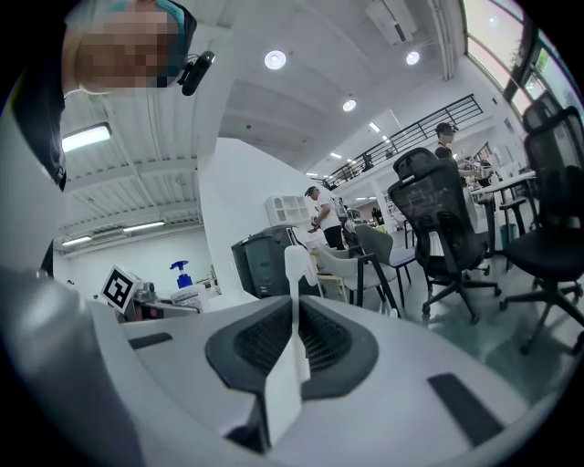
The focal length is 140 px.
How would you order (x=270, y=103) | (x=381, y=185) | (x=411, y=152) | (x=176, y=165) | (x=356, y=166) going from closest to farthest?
1. (x=411, y=152)
2. (x=176, y=165)
3. (x=270, y=103)
4. (x=381, y=185)
5. (x=356, y=166)

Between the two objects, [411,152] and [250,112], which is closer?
[411,152]

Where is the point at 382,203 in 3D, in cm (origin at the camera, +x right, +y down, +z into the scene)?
(345.2, -102.9, 491.7)

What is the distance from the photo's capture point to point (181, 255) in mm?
3369

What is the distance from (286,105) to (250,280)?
5.986 m

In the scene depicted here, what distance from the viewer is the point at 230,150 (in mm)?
2818

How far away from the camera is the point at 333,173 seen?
6.832 m

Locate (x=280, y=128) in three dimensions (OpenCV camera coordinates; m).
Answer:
(-0.685, -4.468, 5.230)

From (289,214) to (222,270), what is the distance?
1.885 metres

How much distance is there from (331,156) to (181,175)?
6.632 m

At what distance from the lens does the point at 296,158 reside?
6809mm

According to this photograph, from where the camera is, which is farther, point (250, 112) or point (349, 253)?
point (250, 112)

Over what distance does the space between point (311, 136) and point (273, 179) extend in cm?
455.9

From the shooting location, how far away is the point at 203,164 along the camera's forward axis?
5.196 ft

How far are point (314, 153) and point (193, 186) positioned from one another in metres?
5.793

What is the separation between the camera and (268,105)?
399.7 cm

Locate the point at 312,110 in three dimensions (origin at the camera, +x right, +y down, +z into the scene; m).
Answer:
(0.677, -4.932, 4.638)

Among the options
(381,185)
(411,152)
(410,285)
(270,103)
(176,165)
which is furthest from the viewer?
(381,185)

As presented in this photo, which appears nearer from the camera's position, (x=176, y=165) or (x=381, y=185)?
(x=176, y=165)

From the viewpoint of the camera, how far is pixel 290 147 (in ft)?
20.875

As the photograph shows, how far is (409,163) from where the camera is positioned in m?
0.625

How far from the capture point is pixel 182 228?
3582mm

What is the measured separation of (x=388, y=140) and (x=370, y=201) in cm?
268.7
